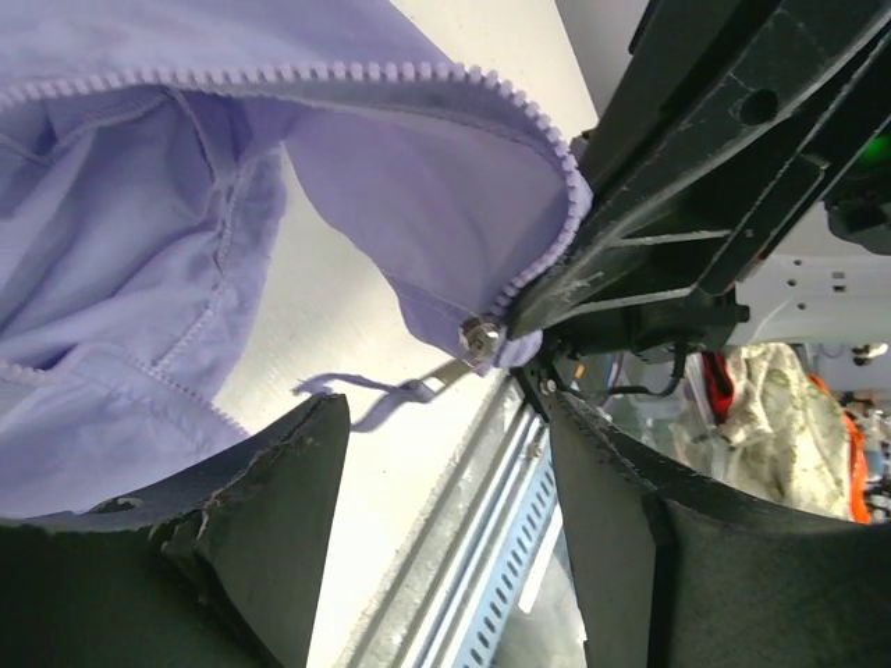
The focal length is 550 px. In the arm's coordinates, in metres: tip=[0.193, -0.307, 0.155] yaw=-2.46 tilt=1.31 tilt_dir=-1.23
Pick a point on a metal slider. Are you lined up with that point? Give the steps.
Metal slider: at (481, 338)
Spot straight below the gripper: (208, 431)
Gap right in the picture ≈ 0.000 m
Gap up in the picture ≈ 0.017 m
Picture right, in the arm's axes = (cos(yaw), sin(yaw)) = (cos(-2.46), sin(-2.46)) = (-0.777, -0.630)
Picture up, in the arm's axes = (-sin(yaw), cos(yaw)) = (0.630, -0.777)
Move = gap right * picture right + gap up * picture up = 0.000 * (-0.777, -0.630) + 0.017 * (0.630, -0.777) = (0.011, -0.013) m
Target = tip + move = (0.193, -0.307) + (0.011, -0.013) = (0.204, -0.320) m
Distance to move = sqrt(0.011^2 + (-0.013)^2) = 0.017 m
Lined up (within 0.02 m)? 0.017 < 0.02, so yes
